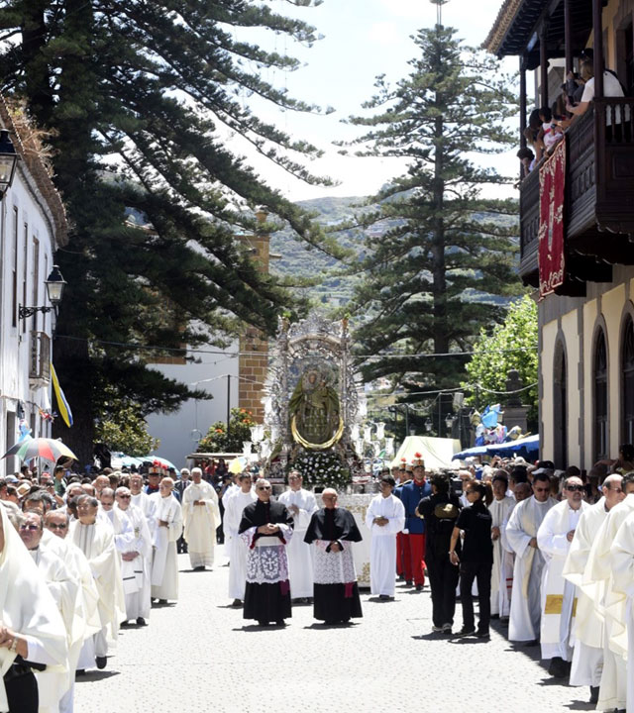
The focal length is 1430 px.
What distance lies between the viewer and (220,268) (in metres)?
38.7

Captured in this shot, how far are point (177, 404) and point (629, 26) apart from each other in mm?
21877

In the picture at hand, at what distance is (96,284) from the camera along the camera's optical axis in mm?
36219

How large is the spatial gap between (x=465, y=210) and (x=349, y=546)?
36.9 meters

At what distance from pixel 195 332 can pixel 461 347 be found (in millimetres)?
16247

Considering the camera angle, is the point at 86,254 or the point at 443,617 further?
the point at 86,254

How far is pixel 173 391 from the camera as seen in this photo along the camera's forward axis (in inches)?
1469

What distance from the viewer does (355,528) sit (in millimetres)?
18109

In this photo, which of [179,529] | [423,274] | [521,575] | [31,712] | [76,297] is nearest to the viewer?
[31,712]

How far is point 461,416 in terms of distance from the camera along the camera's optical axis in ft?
168

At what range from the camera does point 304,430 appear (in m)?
27.8

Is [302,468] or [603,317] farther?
[302,468]

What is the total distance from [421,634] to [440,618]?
0.28 m

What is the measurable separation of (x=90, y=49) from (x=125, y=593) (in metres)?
21.1

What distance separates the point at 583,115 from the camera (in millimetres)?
15617

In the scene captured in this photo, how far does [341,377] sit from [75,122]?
11577mm

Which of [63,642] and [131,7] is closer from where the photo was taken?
[63,642]

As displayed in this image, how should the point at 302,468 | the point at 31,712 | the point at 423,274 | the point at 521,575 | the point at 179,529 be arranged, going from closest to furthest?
the point at 31,712
the point at 521,575
the point at 179,529
the point at 302,468
the point at 423,274

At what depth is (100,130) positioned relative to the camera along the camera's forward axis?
121 feet

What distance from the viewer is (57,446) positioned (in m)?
21.2

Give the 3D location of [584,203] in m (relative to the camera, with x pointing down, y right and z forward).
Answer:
(-1.67, 2.92, 15.57)

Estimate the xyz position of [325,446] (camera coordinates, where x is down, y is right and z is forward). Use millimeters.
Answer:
(1727, 162, 27531)

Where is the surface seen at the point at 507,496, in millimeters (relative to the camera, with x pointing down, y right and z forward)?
(1665, 2266, 16984)
